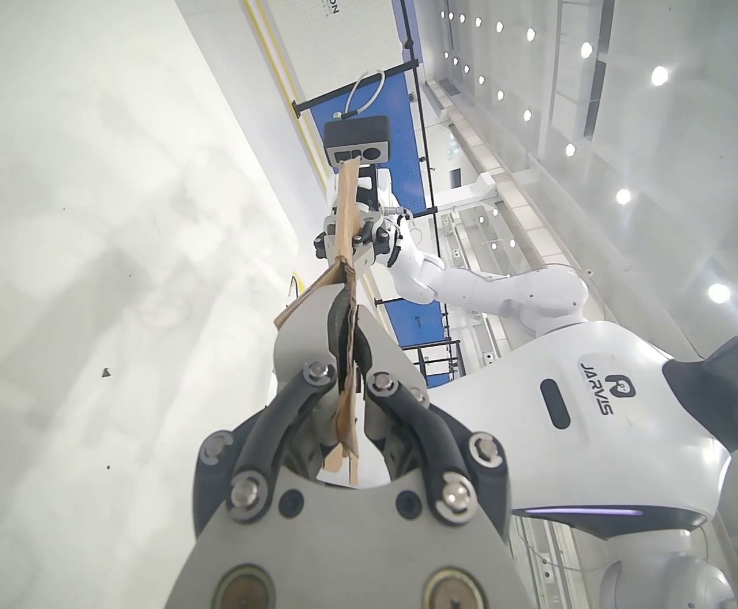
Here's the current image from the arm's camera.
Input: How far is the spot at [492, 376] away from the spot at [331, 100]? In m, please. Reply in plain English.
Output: About 2.94 m, straight-line.
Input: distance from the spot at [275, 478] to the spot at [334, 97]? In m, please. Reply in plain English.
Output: Approximately 3.13 m.
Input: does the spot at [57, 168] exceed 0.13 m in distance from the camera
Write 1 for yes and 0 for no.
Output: 1
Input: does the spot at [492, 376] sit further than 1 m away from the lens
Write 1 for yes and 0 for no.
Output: 0
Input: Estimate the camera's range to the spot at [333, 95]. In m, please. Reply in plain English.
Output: Its depth is about 2.45 m.
